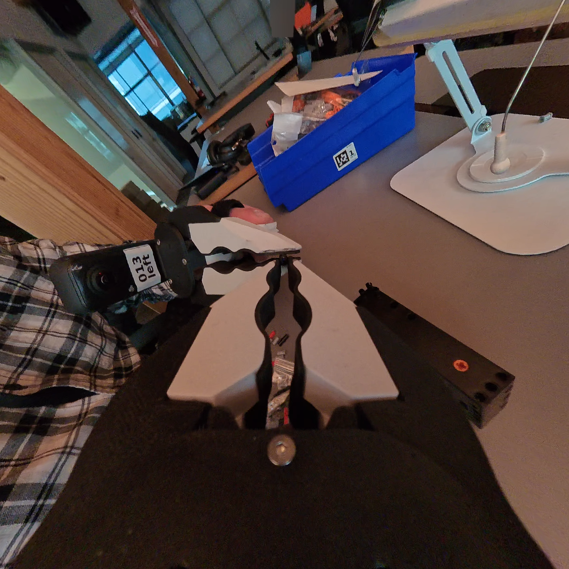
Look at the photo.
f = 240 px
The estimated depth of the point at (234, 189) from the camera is 73 cm.
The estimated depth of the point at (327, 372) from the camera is 7 cm.
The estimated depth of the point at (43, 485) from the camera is 20 cm.
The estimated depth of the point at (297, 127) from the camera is 41 cm.
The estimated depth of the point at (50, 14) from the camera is 348 cm.
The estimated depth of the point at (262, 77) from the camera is 148 cm.
